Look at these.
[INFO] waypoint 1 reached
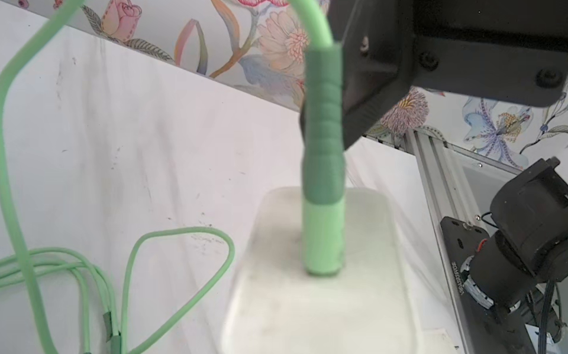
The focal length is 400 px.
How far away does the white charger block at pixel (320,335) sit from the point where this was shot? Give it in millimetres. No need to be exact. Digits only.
59
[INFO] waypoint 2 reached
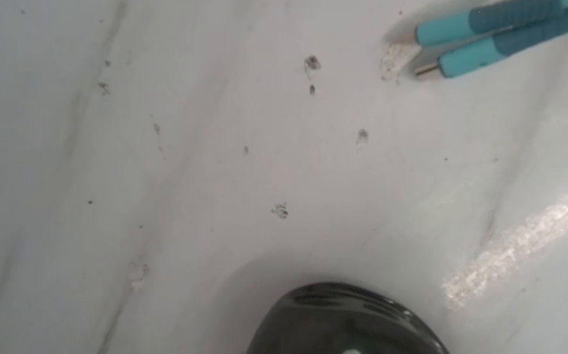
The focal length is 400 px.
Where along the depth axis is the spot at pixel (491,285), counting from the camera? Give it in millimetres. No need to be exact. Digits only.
108
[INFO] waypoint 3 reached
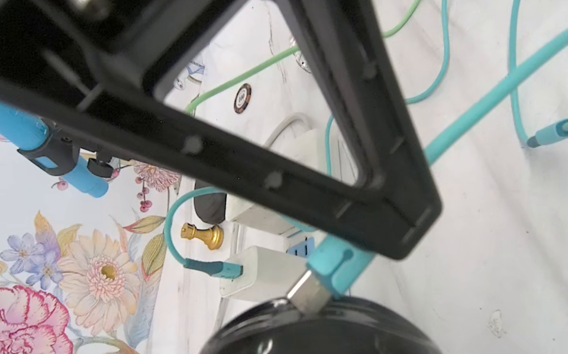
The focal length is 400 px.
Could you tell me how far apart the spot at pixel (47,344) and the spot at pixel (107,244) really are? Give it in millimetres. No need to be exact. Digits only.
141
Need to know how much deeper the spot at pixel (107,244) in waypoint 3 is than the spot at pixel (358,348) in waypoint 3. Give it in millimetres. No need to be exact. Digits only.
552
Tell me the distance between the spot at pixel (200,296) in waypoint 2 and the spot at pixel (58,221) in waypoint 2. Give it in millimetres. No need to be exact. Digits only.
46
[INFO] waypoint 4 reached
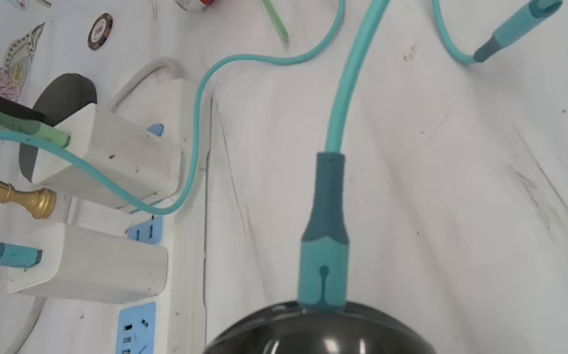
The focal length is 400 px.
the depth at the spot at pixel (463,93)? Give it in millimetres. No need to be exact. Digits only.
184
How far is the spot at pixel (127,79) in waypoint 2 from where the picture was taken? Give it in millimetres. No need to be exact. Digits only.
118
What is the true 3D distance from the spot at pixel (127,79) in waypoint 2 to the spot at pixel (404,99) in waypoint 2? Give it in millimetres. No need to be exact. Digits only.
78
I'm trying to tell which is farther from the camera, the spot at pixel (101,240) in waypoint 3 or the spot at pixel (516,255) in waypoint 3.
spot at pixel (101,240) in waypoint 3
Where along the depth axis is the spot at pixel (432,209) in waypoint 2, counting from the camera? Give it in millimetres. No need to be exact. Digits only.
109
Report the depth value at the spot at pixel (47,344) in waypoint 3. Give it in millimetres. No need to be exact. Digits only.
569
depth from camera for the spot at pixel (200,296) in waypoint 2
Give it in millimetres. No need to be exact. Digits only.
119
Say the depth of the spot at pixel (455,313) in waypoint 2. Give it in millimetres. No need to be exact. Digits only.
110
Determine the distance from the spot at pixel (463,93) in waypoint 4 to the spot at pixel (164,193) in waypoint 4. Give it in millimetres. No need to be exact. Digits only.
172
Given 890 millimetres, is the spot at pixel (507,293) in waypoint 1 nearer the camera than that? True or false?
true
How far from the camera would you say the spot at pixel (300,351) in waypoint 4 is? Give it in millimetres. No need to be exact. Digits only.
73
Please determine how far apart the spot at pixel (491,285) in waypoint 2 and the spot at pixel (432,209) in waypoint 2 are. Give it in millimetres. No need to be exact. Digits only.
27
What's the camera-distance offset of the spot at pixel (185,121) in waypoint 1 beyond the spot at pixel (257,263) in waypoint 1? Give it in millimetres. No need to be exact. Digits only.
419
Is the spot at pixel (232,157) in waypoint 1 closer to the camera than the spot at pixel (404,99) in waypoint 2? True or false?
false
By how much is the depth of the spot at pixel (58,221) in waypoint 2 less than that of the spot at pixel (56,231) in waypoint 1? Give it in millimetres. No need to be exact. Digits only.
212
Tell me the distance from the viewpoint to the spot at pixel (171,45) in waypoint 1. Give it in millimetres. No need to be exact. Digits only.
642
